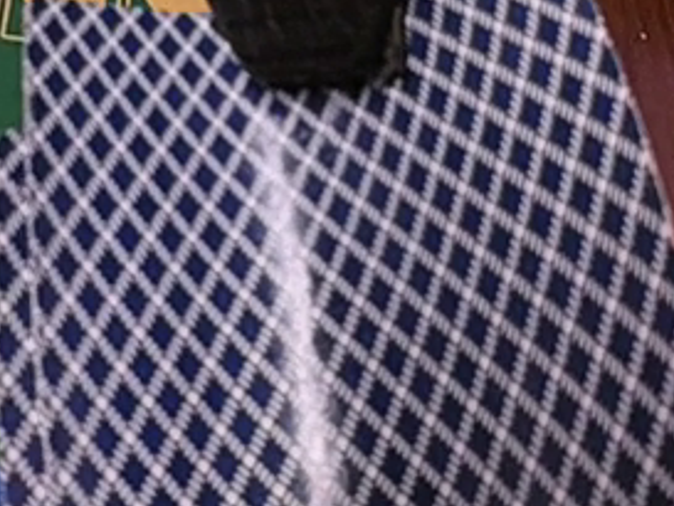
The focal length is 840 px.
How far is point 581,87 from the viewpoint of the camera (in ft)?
0.23

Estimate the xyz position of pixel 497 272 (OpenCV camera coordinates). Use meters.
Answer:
(0.013, 0.002, 0.068)

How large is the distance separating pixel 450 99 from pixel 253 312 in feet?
0.09

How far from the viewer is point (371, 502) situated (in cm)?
6.3

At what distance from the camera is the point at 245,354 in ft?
0.22

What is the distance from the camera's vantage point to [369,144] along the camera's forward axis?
0.08m

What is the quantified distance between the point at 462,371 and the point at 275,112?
3.1cm

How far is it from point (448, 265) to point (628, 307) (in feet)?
0.05

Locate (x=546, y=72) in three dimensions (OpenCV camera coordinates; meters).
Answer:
(0.018, -0.015, 0.070)

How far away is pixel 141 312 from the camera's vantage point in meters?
0.07

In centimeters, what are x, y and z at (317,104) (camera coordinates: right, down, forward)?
(-0.2, -1.4, 8.0)

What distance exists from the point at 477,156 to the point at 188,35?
0.106 ft

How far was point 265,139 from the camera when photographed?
0.08 metres

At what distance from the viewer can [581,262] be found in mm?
66

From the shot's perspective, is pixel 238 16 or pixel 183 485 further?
pixel 238 16

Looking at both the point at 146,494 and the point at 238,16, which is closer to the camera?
the point at 146,494

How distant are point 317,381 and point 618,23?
40.5cm

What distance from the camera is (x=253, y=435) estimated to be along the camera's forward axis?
0.06 meters

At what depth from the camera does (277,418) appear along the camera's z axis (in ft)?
0.21
